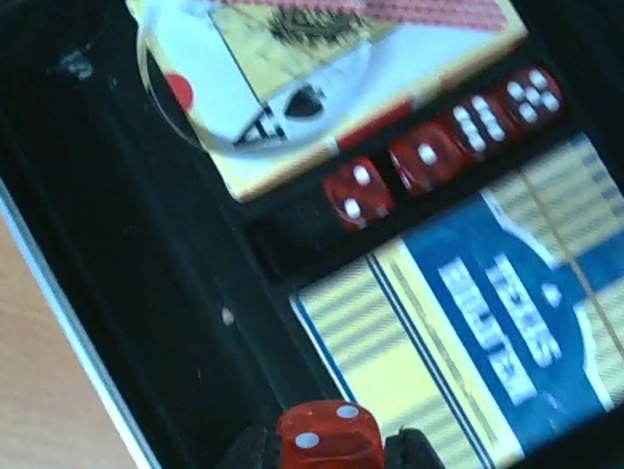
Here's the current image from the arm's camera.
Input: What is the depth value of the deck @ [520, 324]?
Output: around 163 mm
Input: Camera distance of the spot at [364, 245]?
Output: around 178 mm
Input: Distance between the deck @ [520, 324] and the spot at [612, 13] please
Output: around 99 mm
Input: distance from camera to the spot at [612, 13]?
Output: around 185 mm
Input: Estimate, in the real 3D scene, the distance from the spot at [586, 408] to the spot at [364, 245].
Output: around 73 mm
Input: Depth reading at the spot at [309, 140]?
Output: around 166 mm
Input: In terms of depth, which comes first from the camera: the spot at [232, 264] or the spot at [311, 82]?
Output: the spot at [311, 82]
